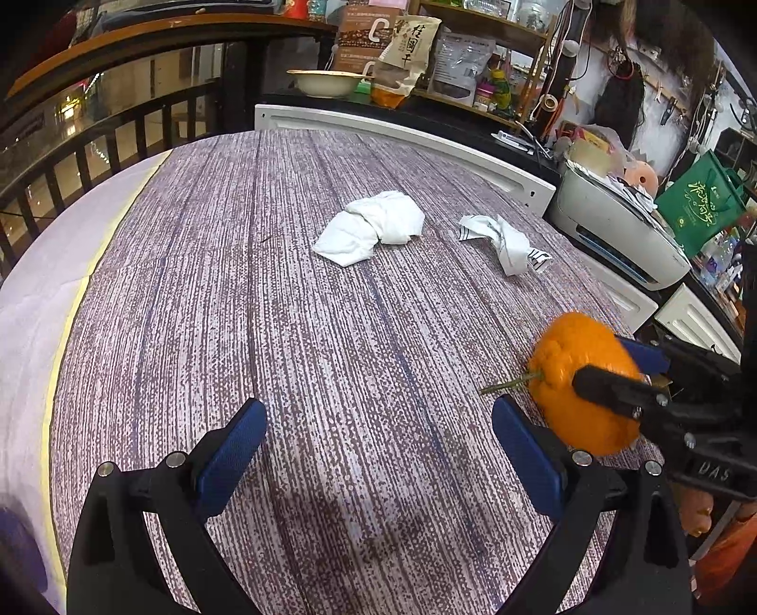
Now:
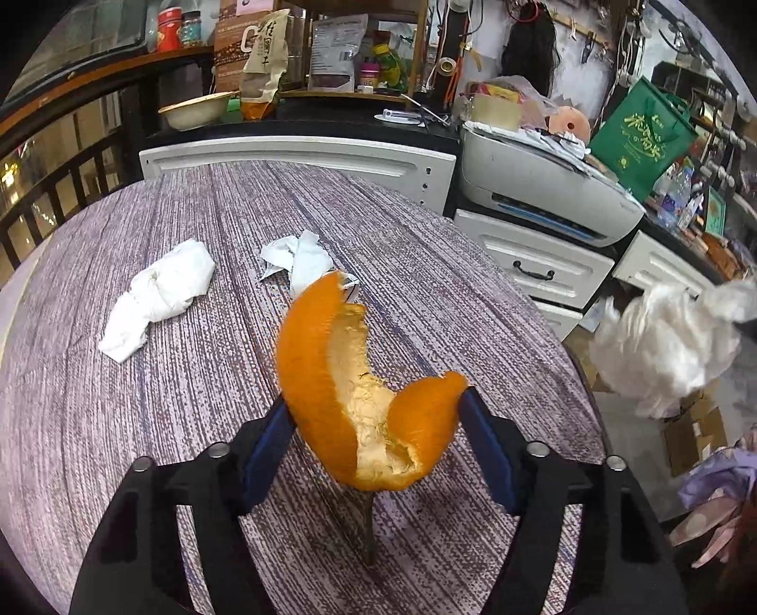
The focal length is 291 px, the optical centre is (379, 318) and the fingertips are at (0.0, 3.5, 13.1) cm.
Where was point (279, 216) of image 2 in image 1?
[451, 198]
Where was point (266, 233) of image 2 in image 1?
[447, 207]
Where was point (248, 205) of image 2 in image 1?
[419, 180]
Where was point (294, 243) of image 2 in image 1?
[494, 222]
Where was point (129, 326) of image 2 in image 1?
[359, 239]
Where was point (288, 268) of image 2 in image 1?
[494, 238]
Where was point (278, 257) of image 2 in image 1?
[480, 228]
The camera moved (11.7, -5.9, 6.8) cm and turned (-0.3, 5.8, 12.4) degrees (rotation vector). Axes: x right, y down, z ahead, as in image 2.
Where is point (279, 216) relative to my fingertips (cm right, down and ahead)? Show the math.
Same point in image 1: (451, 198)
Lens distortion: too large to triangulate
Depth by eye ≈ 25.7 cm
Right of the camera ≈ -9.7 cm
Down from the camera ≈ -9.8 cm
From the fingertips = (right, down, depth) - fingertips = (-9.7, -9.8, 25.7) - (0.0, 3.5, 13.1) = (-9.7, -13.3, 12.6) cm
Would closing now pinch that exact spot? no
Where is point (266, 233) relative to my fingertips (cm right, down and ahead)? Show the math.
Same point in image 1: (447, 207)
Lens distortion: too large to triangulate
Depth by eye ≈ 23.7 cm
Right of the camera ≈ -10.1 cm
Down from the camera ≈ -7.5 cm
From the fingertips = (right, down, depth) - fingertips = (-10.1, -7.5, 23.7) - (0.0, 3.5, 13.1) = (-10.1, -11.0, 10.6) cm
Would closing now pinch that exact spot? no
